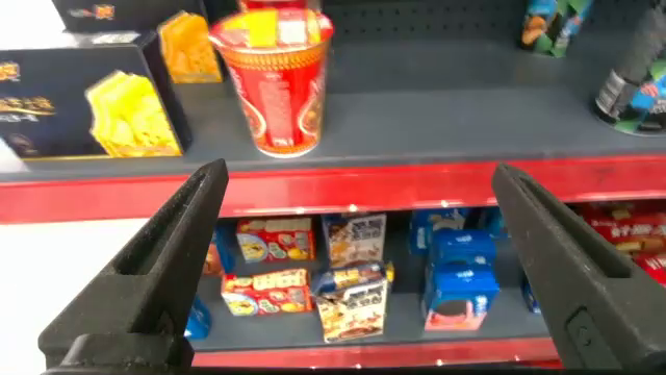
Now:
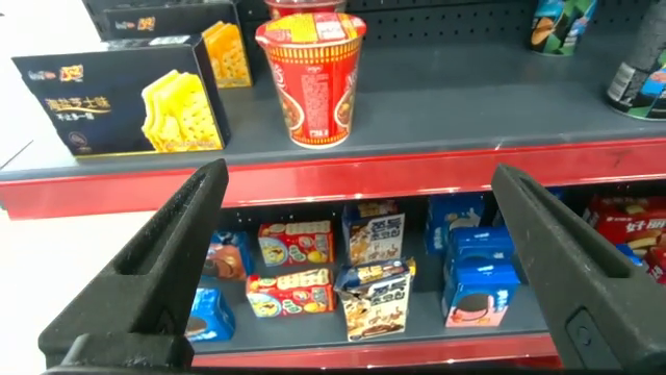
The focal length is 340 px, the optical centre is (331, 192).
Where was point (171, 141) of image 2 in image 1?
[125, 145]
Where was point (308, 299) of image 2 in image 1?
[285, 299]
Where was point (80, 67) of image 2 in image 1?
[15, 66]
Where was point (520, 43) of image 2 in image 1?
[510, 40]
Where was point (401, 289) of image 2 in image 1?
[378, 294]
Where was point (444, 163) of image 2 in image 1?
[418, 177]
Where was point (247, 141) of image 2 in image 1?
[209, 147]
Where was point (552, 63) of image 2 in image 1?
[542, 64]
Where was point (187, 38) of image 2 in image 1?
[136, 36]
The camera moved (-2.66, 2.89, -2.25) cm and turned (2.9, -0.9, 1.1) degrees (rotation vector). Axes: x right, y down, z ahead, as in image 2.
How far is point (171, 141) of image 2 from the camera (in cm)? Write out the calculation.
Match in image 1: (125, 145)
Lens distortion: small
Corrected for the turn = (125, 145) rotated by (-2.9, 0.9, -1.1) degrees = (133, 167)
Shift in x = 133 - 171 = -38 px
Pixels from centre = 133 - 331 = -198 px
Depth = (focal length · move right - pixels from centre · move ahead) / shift = (340 · (-2.66) - (-198) · (-2.25)) / (-38) = (-904.4 - 445.5) / (-38) = -1349.9 / (-38) = 35.5 cm
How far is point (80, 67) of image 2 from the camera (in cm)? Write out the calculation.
Match in image 1: (15, 66)
Lens distortion: small
Corrected for the turn = (15, 66) rotated by (-2.9, 0.9, -1.1) degrees = (28, 93)
Shift in x = 28 - 80 = -52 px
Pixels from centre = 28 - 331 = -303 px
Depth = (focal length · move right - pixels from centre · move ahead) / shift = (340 · (-2.66) - (-303) · (-2.25)) / (-52) = (-904.4 - 681.75) / (-52) = -1586.15 / (-52) = 30.5 cm
